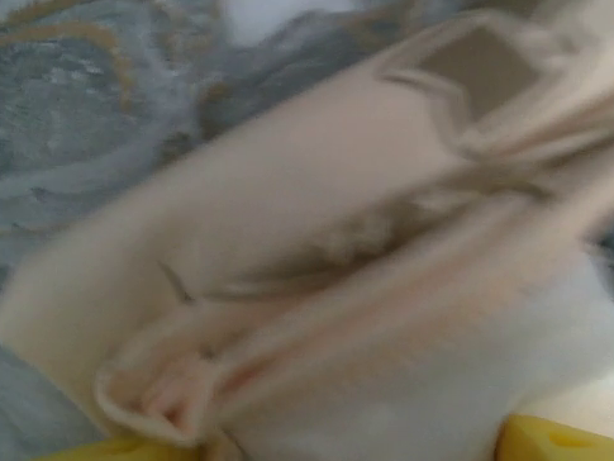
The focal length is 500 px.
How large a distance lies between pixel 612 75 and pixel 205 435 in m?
0.084

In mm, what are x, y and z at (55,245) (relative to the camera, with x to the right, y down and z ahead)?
(-40, 2, 81)

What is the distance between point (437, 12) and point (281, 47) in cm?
2.8

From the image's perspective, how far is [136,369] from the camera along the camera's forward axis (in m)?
0.078

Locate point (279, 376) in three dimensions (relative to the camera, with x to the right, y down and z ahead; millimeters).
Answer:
(-4, 23, 76)

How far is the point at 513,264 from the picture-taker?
73 mm

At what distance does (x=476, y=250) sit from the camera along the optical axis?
7.3cm

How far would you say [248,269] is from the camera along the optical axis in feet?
0.254

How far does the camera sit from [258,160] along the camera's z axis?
7.7 centimetres

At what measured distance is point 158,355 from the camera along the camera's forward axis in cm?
7.8

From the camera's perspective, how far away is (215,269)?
77 mm

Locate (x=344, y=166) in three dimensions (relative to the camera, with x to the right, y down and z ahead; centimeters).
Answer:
(0.6, -1.0, 7.5)

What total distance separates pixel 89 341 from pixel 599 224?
0.081 m

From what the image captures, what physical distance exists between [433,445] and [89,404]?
0.188 ft

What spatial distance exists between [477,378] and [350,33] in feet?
0.202

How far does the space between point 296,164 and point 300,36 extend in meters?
0.023

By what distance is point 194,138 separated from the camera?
84mm

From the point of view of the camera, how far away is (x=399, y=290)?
7.5 centimetres
